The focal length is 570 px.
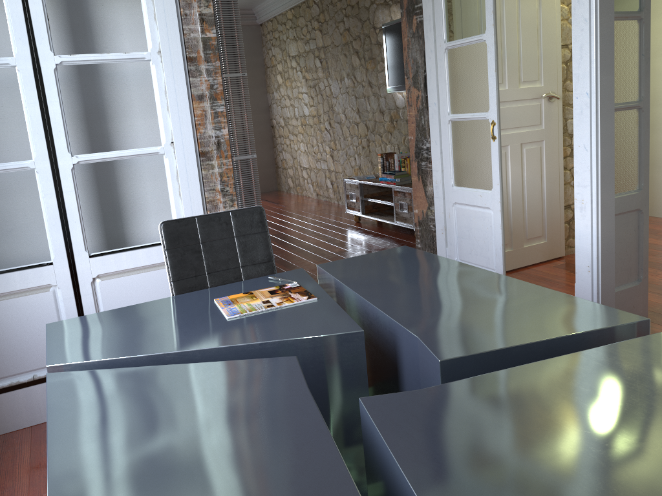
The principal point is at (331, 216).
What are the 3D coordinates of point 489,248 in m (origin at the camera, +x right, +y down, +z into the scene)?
(0.95, 0.19, 3.42)

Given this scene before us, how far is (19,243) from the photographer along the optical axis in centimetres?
279

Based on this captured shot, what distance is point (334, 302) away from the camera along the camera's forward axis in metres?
1.87

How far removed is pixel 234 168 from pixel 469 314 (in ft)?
5.12

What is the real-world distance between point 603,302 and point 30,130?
2.75 m

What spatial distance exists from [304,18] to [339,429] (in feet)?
23.5

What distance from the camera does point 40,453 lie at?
2.35m

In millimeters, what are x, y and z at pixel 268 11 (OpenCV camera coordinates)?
(-967, -3175, 8868)

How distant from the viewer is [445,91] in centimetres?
353

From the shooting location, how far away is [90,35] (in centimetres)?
282

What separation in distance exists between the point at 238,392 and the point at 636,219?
2.50m

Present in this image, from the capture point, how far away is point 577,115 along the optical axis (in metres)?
2.68

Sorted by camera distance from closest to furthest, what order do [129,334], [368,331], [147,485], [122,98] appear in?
[147,485] < [129,334] < [368,331] < [122,98]

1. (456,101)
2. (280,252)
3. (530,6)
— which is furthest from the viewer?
(280,252)

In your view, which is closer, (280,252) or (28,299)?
(28,299)

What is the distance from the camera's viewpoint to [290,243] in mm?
5788

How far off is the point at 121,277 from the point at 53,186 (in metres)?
0.51

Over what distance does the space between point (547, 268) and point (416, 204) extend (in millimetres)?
1090

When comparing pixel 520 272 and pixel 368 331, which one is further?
pixel 520 272

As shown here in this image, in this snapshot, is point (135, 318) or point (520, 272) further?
point (520, 272)

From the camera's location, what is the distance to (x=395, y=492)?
1040 millimetres

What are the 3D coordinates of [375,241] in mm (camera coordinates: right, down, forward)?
(428, 244, 5533)

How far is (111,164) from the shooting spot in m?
2.93
